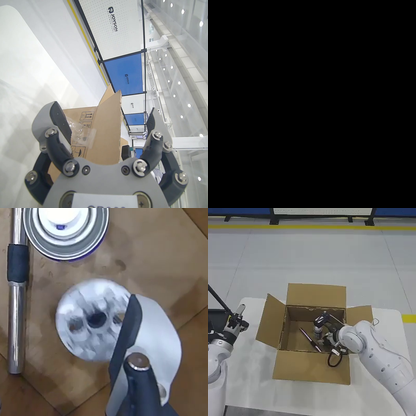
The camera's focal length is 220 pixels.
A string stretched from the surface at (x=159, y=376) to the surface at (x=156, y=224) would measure 16 centimeters.
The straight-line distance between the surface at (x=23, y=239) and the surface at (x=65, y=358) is 12 centimeters.
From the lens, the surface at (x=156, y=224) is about 21 centimeters away.
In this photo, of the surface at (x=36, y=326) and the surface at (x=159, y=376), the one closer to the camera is the surface at (x=159, y=376).
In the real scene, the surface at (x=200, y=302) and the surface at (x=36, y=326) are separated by 16 centimeters, point to point.
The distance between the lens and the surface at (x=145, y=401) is 7 centimeters.
